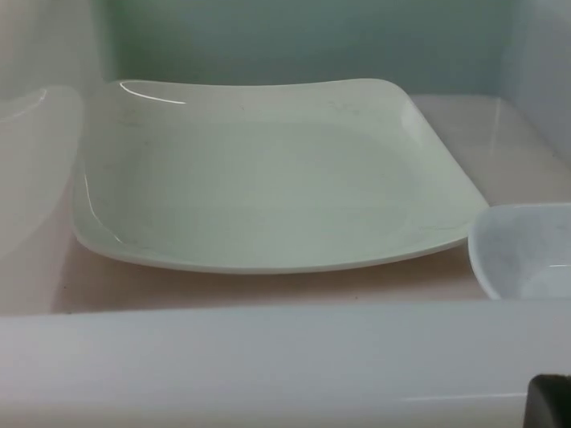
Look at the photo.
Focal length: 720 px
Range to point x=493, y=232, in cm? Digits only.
38.0
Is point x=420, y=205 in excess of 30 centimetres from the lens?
yes
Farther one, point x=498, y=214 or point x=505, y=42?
point x=505, y=42
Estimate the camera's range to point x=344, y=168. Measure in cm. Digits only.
49.5
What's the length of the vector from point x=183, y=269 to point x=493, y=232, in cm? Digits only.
16.3
